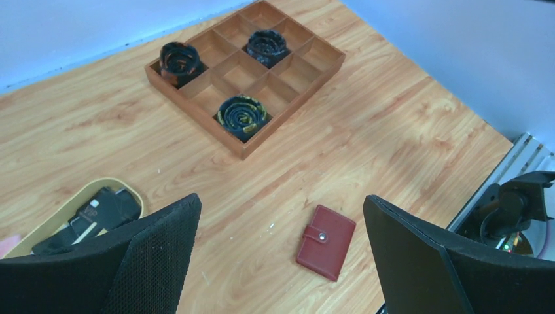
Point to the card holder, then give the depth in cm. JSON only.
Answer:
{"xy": [326, 241], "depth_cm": 46.0}

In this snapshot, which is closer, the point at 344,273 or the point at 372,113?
the point at 344,273

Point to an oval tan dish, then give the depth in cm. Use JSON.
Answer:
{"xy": [46, 226], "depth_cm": 39.7}

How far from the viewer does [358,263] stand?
47.8cm

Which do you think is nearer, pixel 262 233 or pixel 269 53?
pixel 262 233

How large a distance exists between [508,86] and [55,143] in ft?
3.182

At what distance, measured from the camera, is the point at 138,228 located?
93mm

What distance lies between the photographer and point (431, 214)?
0.544 meters

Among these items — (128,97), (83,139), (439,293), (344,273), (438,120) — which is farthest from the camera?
(438,120)

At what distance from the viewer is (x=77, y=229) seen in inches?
16.25

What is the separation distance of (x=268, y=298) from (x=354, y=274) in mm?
147

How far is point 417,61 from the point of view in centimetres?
80.2

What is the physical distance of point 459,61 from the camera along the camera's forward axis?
721 millimetres

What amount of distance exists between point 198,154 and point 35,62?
0.357 meters

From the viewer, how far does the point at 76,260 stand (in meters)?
0.060

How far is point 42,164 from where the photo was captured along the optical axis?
1.529ft

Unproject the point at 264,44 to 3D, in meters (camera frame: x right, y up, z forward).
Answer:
(-0.039, 0.254, 0.623)

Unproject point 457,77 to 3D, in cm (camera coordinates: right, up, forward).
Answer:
(46.6, 22.0, 74.7)

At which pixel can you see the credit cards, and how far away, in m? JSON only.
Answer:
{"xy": [98, 210], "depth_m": 0.426}

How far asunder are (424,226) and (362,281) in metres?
0.419
